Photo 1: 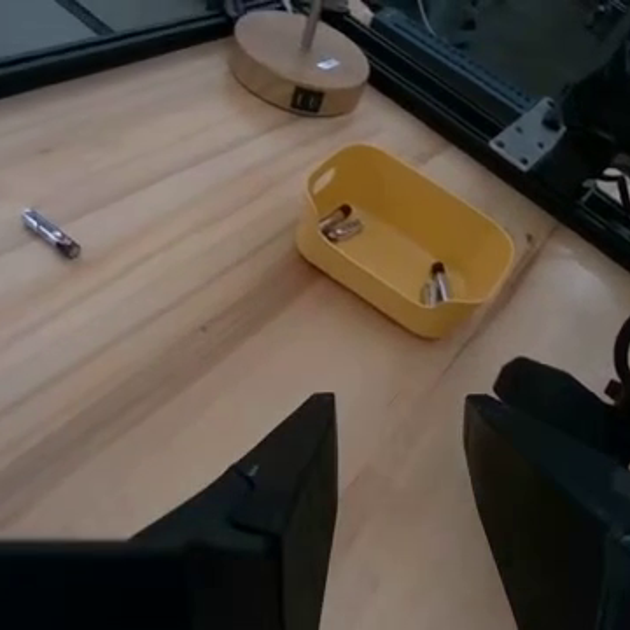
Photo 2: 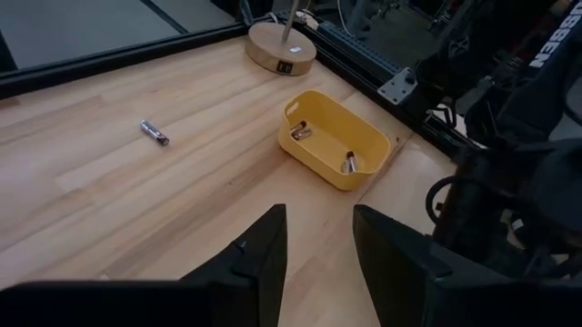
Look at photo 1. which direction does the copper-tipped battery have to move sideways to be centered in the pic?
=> right
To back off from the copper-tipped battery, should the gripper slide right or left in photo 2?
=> right
